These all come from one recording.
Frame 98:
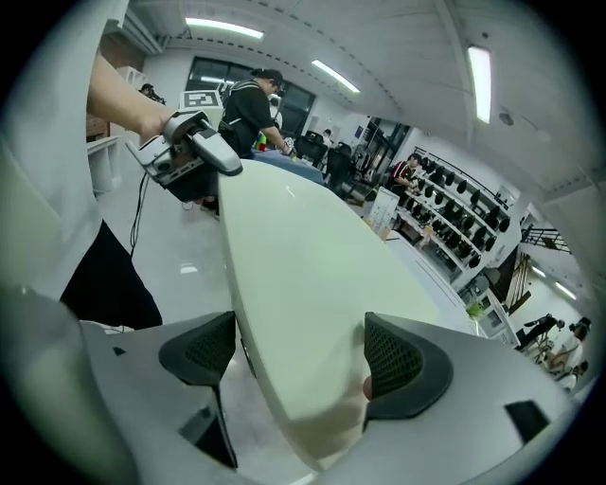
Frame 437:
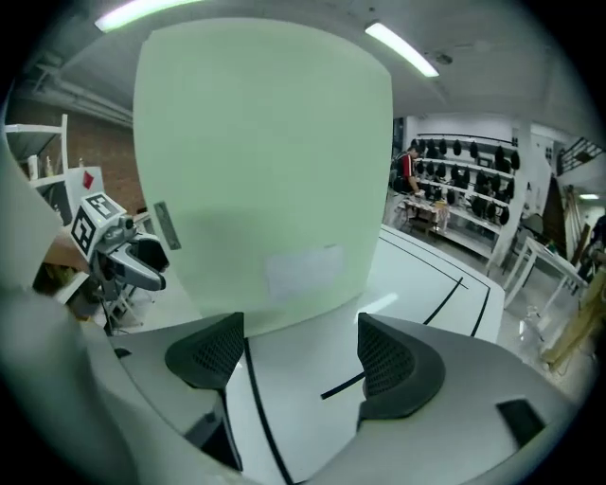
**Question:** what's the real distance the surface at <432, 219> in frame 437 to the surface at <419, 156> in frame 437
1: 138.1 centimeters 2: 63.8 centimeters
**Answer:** 1: 138.1 centimeters

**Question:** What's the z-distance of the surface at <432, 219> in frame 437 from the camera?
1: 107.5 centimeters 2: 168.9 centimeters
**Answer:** 2: 168.9 centimeters

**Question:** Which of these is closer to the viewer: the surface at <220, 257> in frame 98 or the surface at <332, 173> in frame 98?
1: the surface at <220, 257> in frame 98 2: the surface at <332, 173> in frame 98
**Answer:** 1: the surface at <220, 257> in frame 98

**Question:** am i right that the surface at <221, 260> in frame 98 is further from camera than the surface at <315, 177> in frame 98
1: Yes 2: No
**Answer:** 2: No

